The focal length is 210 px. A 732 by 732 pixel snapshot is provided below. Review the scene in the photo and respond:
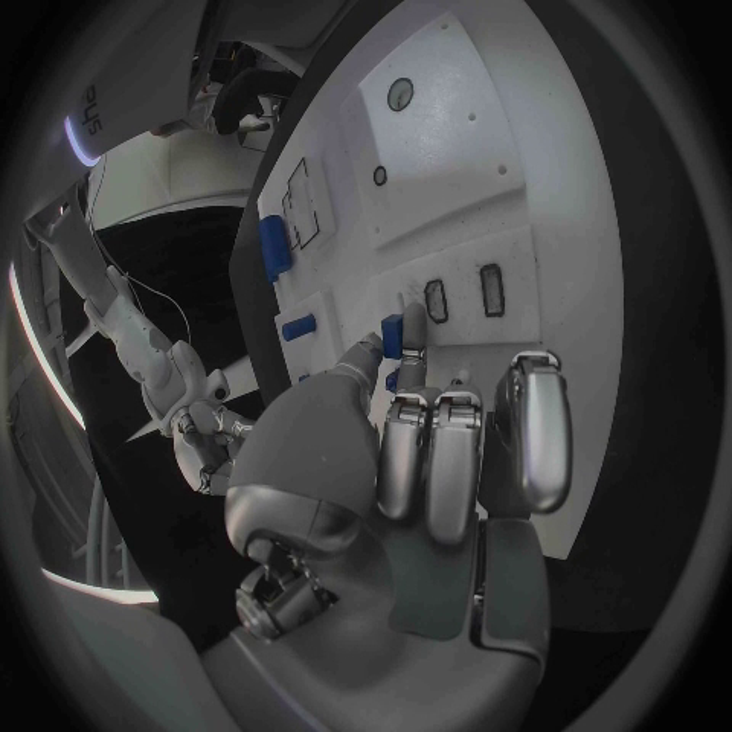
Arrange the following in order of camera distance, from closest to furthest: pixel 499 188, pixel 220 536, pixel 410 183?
pixel 499 188
pixel 410 183
pixel 220 536

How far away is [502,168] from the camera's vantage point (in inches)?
2.91

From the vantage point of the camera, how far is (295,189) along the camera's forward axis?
0.176 metres

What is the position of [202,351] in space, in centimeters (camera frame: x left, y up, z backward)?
(111.0, 9.4, -109.6)

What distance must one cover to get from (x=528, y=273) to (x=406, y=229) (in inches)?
3.15

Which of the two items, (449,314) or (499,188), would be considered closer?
(499,188)

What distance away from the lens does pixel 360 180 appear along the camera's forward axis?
134 mm

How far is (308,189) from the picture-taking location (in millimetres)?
162

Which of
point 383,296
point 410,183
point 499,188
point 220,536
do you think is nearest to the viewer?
point 499,188

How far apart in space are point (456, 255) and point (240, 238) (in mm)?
494

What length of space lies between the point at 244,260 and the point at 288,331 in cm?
33.1

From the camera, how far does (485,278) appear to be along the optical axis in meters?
0.101

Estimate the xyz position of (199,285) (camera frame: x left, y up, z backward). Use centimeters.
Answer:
(115.0, 45.2, -106.2)

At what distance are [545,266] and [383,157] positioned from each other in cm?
12.0

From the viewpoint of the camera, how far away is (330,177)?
0.164 meters

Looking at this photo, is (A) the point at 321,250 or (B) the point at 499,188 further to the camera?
(A) the point at 321,250

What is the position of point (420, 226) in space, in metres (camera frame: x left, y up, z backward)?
(-0.033, 0.074, -0.118)

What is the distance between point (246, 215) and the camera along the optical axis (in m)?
0.338

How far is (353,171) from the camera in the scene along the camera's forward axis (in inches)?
5.68

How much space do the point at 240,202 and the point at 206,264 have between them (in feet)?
1.639

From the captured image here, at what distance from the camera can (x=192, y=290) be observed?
1.033 metres

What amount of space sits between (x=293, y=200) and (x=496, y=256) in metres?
0.203

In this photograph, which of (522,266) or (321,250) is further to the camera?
(321,250)
